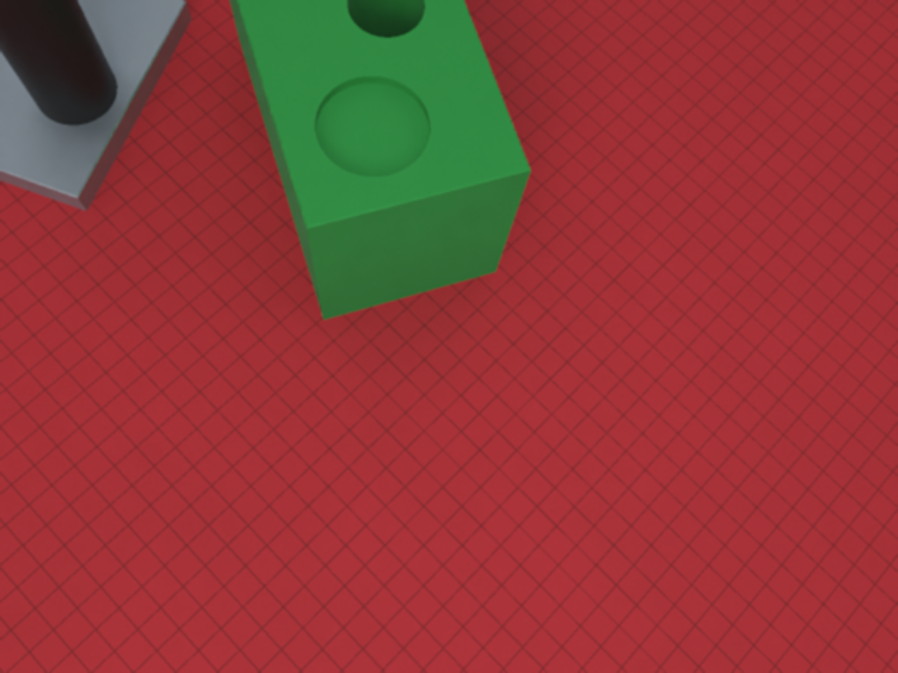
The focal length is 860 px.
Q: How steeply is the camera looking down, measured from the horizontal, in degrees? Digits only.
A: 72
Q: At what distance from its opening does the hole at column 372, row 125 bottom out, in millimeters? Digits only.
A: 3
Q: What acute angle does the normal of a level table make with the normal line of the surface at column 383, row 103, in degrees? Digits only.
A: 0
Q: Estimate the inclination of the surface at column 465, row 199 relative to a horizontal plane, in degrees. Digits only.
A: 90
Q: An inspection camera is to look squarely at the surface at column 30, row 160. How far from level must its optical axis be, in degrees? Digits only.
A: 90
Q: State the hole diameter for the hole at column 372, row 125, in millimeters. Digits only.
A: 32
